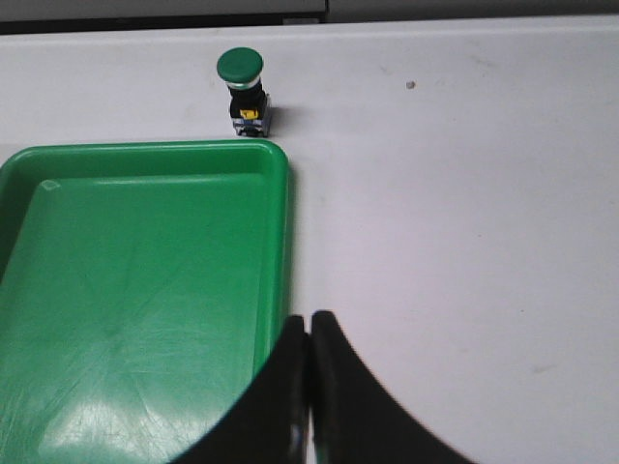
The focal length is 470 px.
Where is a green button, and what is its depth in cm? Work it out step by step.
Position in the image: (239, 65)
Edge pixels: (217, 65), (262, 65)
Span in the image = 262 - 217 = 45 px
Real span ≈ 3.7 cm
Distance = focal length * real span / span in the image = 470 * 3.7 / 45 = 38.6 cm
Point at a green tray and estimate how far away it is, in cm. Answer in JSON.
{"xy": [142, 248], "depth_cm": 40.2}
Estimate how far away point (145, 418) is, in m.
0.333
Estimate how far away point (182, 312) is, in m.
0.372
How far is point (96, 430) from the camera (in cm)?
33.1
